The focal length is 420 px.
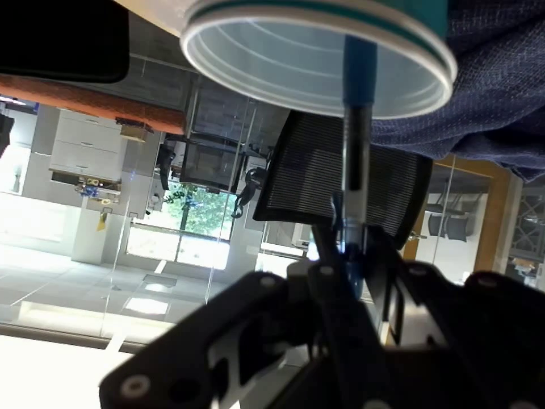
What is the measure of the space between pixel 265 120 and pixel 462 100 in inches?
146.02

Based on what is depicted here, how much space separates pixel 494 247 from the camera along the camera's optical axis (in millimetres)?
4128

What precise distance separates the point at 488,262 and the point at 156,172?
12.396 feet

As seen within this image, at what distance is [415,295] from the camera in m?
0.112

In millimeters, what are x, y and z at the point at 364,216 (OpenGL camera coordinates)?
(33, -4, -149)

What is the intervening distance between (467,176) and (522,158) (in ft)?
14.173

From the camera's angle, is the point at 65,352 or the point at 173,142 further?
the point at 173,142

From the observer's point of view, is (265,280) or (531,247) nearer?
(265,280)

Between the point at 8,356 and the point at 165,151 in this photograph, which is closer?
the point at 8,356

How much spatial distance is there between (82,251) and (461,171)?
14.832ft

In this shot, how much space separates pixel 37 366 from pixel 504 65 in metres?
3.175

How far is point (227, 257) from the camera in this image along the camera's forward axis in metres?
5.369

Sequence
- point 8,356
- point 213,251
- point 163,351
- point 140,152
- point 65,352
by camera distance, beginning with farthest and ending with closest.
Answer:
point 213,251
point 140,152
point 65,352
point 8,356
point 163,351

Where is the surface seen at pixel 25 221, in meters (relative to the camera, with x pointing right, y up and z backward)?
(-2.938, -0.207, -4.953)

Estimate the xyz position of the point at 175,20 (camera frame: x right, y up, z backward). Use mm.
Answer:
(-92, 175, -397)

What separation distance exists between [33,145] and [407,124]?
517.5 cm

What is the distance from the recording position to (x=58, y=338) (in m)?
3.212

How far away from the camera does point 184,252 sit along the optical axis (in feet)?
17.706

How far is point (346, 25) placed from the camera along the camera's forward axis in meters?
0.108

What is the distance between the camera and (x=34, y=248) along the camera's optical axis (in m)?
5.045

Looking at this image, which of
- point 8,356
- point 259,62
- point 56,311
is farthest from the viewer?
point 56,311

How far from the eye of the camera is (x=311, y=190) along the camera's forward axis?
1.051m

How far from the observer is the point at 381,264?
0.138 m
